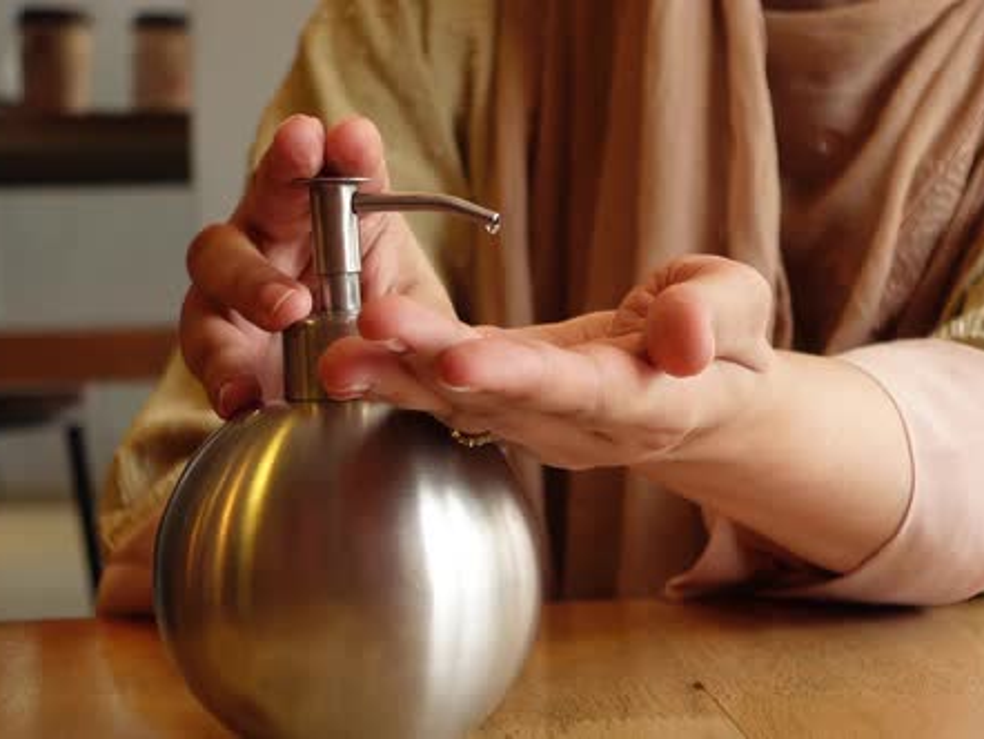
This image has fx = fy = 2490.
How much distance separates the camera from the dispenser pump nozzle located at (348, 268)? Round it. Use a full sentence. The estimated depth of the dispenser pump nozzle located at (348, 268) from the camera is 34 inches.
